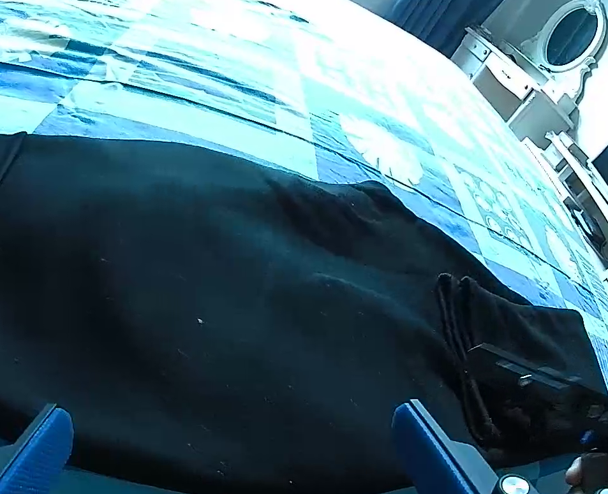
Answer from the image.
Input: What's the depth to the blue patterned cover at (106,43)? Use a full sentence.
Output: The blue patterned cover at (106,43) sits 338 mm from the camera.
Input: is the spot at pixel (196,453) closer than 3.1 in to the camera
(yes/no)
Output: No
